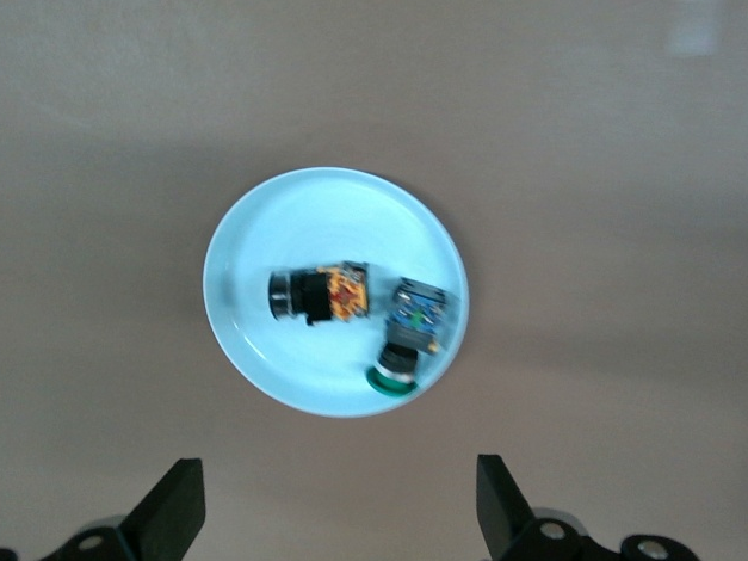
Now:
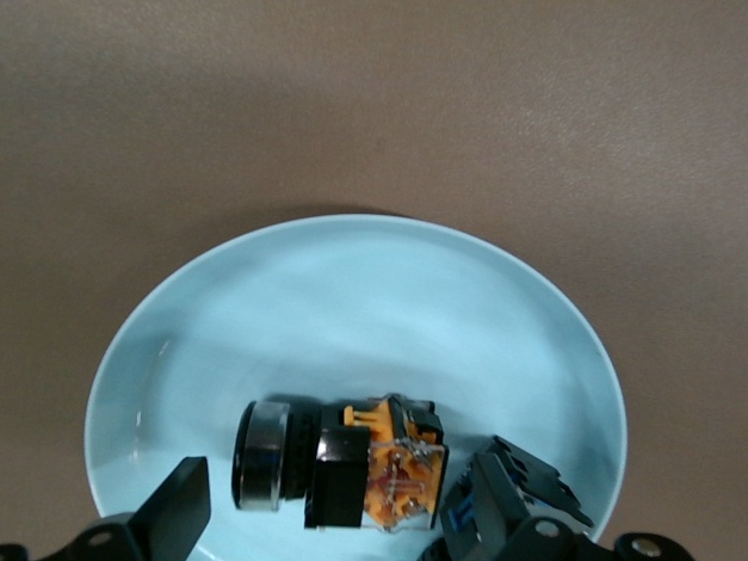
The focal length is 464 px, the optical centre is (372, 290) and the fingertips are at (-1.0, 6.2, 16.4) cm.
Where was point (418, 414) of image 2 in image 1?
[355, 265]
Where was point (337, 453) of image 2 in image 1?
[313, 283]
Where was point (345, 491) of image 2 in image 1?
[319, 301]
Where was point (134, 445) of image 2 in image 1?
[228, 310]
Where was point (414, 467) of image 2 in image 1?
[352, 286]
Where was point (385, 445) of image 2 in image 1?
[336, 276]
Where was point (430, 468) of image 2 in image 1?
[359, 285]
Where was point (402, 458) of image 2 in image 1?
[345, 282]
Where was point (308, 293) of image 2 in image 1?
[292, 214]
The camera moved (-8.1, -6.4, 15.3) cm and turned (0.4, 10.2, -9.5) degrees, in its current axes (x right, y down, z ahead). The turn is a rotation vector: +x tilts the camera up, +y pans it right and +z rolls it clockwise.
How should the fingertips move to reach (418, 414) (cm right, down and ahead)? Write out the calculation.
Same point in image 1: (355, 265)
Lens distortion: small
With the camera's turn undone = (355, 265) rotated by (-0.4, -10.2, 9.5) degrees = (275, 258)
Disparity in y = 258 - 414 = -156 px
Pixels from centre = 258 - 290 = -32 px
Depth = (focal length * move down - pixels from centre * move ahead) / disparity = (464 * (-6.4) - (-32) * 15.3) / (-156) = (-2969.6 - (-489.6)) / (-156) = -2480 / (-156) = 15.9 cm
Right of the camera = (x - centre x) * depth / focal length = (418 - 372) * 15.9 / 464 = 1.6 cm
Down from the camera = (y - centre y) * depth / focal length = (414 - 290) * 15.9 / 464 = 4.2 cm
From the fingertips = (right, down, depth) - fingertips = (1.6, 4.2, 15.9) - (-1.0, 6.2, 16.4) = (2.6, -2.0, -0.5) cm
If I closed now, would that point be between the fingertips? no
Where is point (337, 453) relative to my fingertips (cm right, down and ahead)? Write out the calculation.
Same point in image 1: (313, 283)
Lens distortion: small
With the camera's turn undone = (313, 283) rotated by (-0.4, -10.2, 9.5) degrees = (228, 269)
Disparity in y = 269 - 453 = -184 px
Pixels from centre = 269 - 290 = -21 px
Depth = (focal length * move down - pixels from centre * move ahead) / disparity = (464 * (-6.4) - (-21) * 15.3) / (-184) = (-2969.6 - (-321.3)) / (-184) = -2648.3 / (-184) = 14.4 cm
Right of the camera = (x - centre x) * depth / focal length = (337 - 372) * 14.4 / 464 = -1.1 cm
Down from the camera = (y - centre y) * depth / focal length = (453 - 290) * 14.4 / 464 = 5.1 cm
From the fingertips = (right, down, depth) - fingertips = (-1.1, 5.1, 14.4) - (-1.0, 6.2, 16.4) = (-0.1, -1.1, -2.0) cm
If I closed now, would that point be between the fingertips? maybe
